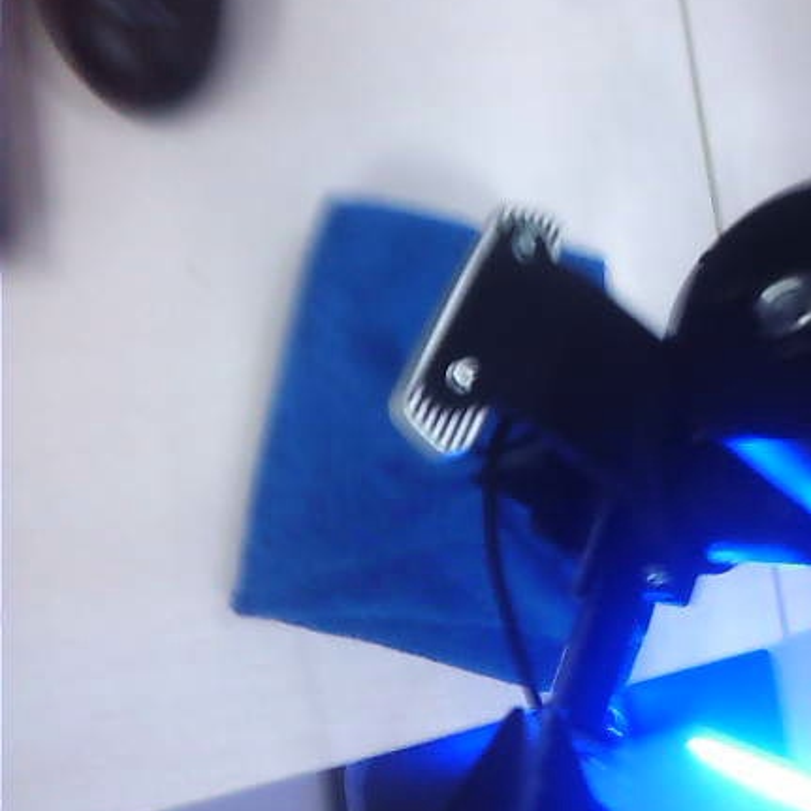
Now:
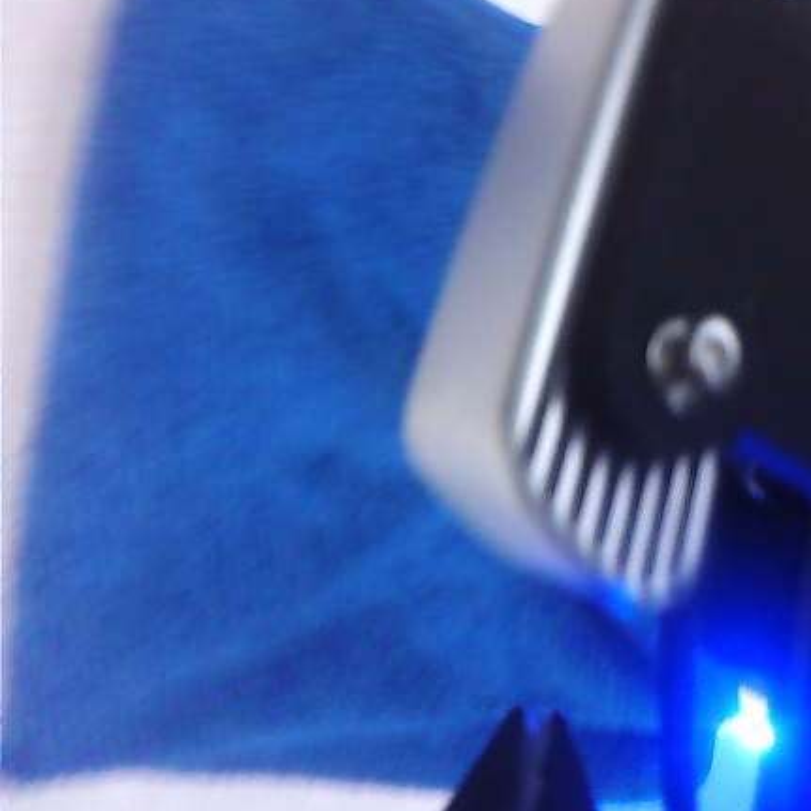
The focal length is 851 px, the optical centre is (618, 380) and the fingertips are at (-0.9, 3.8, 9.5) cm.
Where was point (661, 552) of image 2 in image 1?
[455, 440]
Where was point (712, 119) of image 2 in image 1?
[491, 302]
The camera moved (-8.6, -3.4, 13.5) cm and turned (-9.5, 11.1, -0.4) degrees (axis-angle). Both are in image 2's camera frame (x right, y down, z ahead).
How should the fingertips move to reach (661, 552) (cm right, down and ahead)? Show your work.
Match in image 1: (455, 440)
Lens distortion: small
With the camera's turn undone = (455, 440) rotated by (9.5, -11.1, 0.4) degrees = (274, 296)
Disparity in x = 274 - 661 = -387 px
Pixels from centre = 274 - 618 = -344 px
Depth = (focal length * move right - pixels from centre * move ahead) / disparity = (851 * (-8.6) - (-344) * 13.5) / (-387) = (-7318.6 - (-4644)) / (-387) = -2674.6 / (-387) = 6.9 cm
Right of the camera = (x - centre x) * depth / focal length = (661 - 618) * 6.9 / 851 = 0.3 cm
Down from the camera = (y - centre y) * depth / focal length = (552 - 380) * 6.9 / 851 = 1.4 cm
From the fingertips = (right, down, depth) - fingertips = (0.3, 1.4, 6.9) - (-0.9, 3.8, 9.5) = (1.2, -2.4, -2.6) cm
Between the fingers? no
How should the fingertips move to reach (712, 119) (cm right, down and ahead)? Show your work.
Match in image 1: (491, 302)
Lens distortion: small
With the camera's turn undone = (491, 302) rotated by (9.5, -11.1, 0.4) degrees = (309, 146)
Disparity in x = 309 - 712 = -403 px
Pixels from centre = 309 - 618 = -309 px
Depth = (focal length * move right - pixels from centre * move ahead) / disparity = (851 * (-8.6) - (-309) * 13.5) / (-403) = (-7318.6 - (-4171.5)) / (-403) = -3147.1 / (-403) = 7.8 cm
Right of the camera = (x - centre x) * depth / focal length = (712 - 618) * 7.8 / 851 = 0.9 cm
Down from the camera = (y - centre y) * depth / focal length = (119 - 380) * 7.8 / 851 = -2.4 cm
From the fingertips = (right, down, depth) - fingertips = (0.9, -2.4, 7.8) - (-0.9, 3.8, 9.5) = (1.8, -6.2, -1.7) cm
Between the fingers? no
